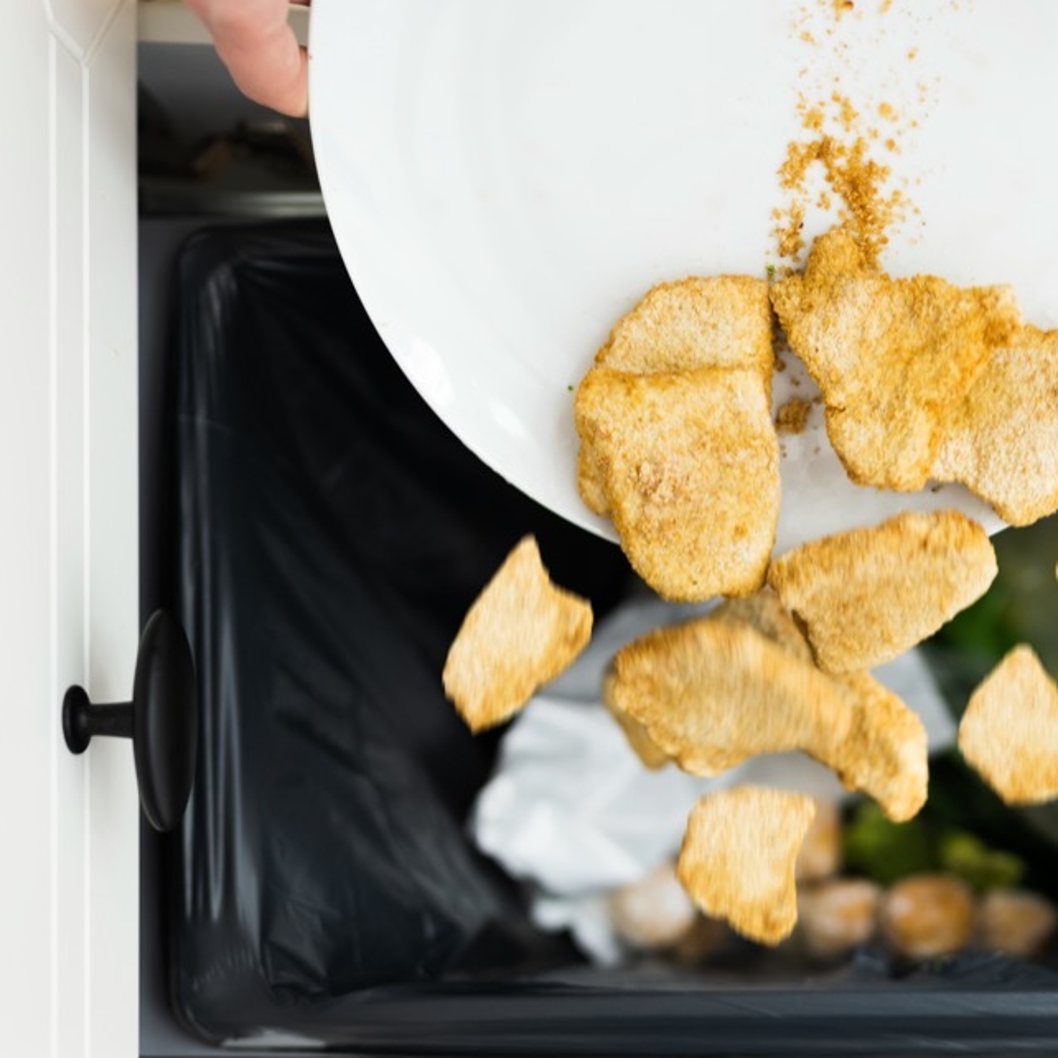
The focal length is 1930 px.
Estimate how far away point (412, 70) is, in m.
0.513
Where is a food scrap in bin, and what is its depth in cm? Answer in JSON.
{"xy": [884, 584], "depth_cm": 51.3}
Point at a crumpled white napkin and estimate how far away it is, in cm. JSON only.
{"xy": [617, 800], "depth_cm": 73.5}
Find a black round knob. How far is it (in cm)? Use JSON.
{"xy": [149, 720], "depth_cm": 50.0}
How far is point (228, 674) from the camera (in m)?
0.613
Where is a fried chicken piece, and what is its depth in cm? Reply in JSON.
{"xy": [684, 350], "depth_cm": 51.1}
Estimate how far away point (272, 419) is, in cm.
63.5
